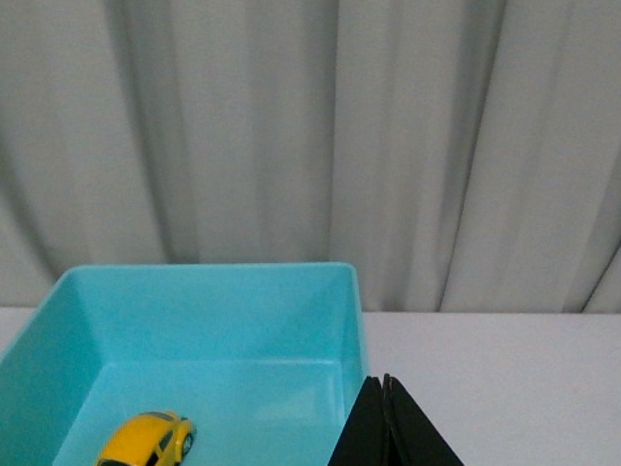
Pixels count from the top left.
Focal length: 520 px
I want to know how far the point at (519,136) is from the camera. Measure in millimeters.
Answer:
432 millimeters
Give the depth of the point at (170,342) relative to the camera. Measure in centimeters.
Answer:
46.8 centimeters
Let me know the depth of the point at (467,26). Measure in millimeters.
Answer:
413 millimeters
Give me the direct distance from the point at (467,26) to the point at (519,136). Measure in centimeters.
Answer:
9.7 centimeters
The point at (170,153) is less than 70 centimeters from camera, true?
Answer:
Yes
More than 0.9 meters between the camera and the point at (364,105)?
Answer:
No
